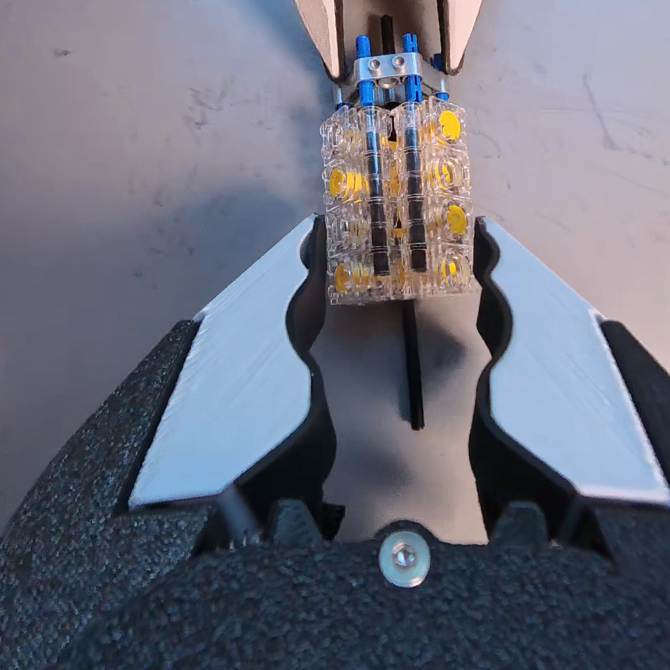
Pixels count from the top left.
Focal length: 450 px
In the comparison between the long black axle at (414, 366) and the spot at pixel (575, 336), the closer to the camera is the spot at pixel (575, 336).
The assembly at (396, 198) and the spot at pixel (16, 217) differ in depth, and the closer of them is the assembly at (396, 198).
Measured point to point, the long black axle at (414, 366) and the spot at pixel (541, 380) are 8.1 cm apart.
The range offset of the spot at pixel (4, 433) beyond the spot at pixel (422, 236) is 5.4 cm.
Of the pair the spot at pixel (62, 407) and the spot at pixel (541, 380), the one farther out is the spot at pixel (62, 407).
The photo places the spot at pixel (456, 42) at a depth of 13.4 cm.
